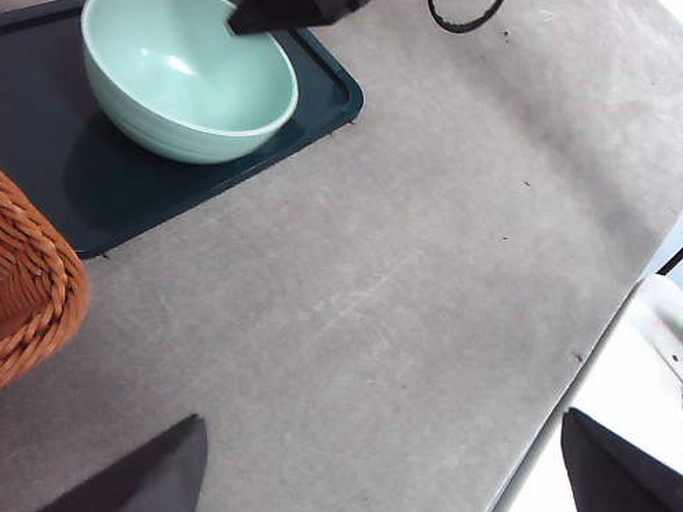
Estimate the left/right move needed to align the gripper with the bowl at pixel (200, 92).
12.6 cm to the left to line up with the bowl.

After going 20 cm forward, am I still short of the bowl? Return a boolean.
True

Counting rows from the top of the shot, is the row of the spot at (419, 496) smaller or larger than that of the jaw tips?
The row number is larger for the spot at (419, 496).

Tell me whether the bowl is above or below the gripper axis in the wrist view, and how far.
You need 4.1 cm up.

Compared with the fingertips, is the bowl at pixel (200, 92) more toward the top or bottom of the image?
The bowl at pixel (200, 92) is closer to the top edge than the fingertips.

